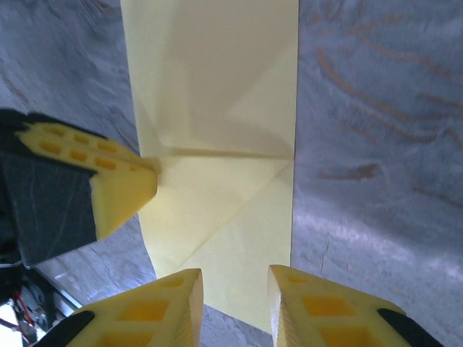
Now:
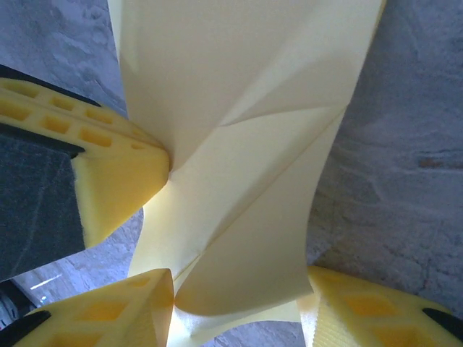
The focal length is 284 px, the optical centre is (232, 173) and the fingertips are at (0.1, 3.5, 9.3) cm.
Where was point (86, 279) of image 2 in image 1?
[107, 264]
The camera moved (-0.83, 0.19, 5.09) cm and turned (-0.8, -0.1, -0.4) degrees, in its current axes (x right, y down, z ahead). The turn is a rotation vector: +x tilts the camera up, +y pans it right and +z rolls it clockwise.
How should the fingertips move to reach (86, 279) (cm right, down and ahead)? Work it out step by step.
Match in image 1: (107, 264)
Lens distortion: small
With the camera's turn undone = (107, 264) rotated by (0.8, 0.1, 0.4) degrees = (108, 259)
Shift in x = 108 − 86 = 22 px
Pixels from centre = 108 − 232 = -124 px
Depth = (focal length × move right − pixels from centre × move ahead) / shift = (284 × (-0.83) − (-124) × 5.09) / 22 = (-235.72 − (-631.16)) / 22 = 395.44 / 22 = 18.0 cm
Right of the camera ≈ -9.4 cm
Down from the camera ≈ 6.8 cm
Offset = (right, down, depth) − fingertips = (-9.4, 6.8, 18.0) − (0.1, 3.5, 9.3) = (-9.5, 3.3, 8.7) cm
Between the fingers? no
